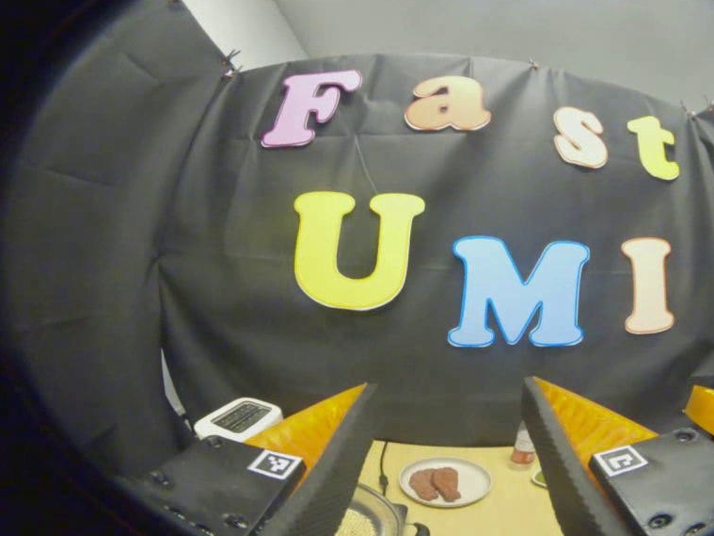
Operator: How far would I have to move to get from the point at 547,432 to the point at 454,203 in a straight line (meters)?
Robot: 0.730 meters
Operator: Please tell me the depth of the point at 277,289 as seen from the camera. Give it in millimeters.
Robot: 836 millimeters
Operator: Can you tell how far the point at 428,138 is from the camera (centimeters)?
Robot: 77.0 centimeters
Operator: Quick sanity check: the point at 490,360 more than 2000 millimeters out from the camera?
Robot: nope
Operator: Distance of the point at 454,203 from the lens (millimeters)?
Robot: 735 millimeters
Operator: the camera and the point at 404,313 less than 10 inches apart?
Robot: nope
